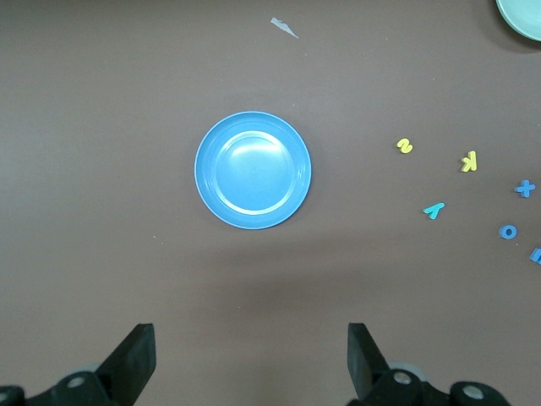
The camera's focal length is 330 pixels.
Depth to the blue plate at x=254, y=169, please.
~568mm.
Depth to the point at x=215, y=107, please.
~567mm.
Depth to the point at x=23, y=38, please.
~570mm.
